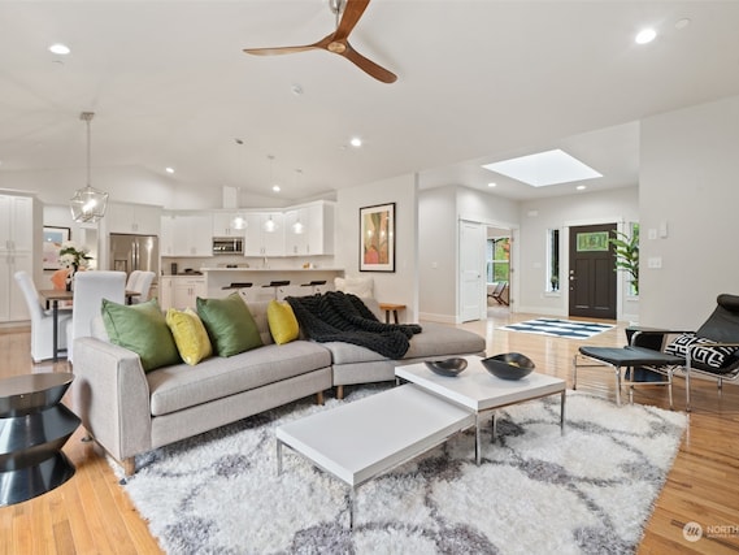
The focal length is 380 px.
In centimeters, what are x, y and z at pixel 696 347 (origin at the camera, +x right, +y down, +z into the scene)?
(256, 55, 299)

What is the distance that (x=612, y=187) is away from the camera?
24.9 ft

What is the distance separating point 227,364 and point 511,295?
26.1ft

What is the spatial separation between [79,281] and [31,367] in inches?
46.6

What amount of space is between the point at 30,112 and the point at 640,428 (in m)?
7.01

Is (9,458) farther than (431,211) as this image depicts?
No

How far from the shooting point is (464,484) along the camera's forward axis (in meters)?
1.84

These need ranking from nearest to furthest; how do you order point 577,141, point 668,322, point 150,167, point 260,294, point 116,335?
point 116,335 → point 668,322 → point 577,141 → point 260,294 → point 150,167

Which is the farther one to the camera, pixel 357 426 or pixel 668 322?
pixel 668 322

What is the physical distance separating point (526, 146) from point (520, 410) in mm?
3519

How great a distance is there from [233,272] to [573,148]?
5346 mm

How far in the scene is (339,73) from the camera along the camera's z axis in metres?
3.95

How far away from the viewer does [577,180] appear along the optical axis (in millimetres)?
7061

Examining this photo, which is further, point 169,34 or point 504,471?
point 169,34

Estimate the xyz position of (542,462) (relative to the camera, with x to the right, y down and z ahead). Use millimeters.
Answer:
(938, 1004, 2061)

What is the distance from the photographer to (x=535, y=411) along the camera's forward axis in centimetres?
276

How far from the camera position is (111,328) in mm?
2219

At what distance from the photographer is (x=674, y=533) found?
1548 mm

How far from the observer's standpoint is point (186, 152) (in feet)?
22.0

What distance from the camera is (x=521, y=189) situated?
25.5 feet

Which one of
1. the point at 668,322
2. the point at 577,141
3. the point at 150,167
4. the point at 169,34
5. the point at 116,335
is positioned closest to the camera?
the point at 116,335

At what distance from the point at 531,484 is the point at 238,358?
73.9 inches

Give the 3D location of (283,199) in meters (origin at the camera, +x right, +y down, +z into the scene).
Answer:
(-2.14, -1.94, 9.31)
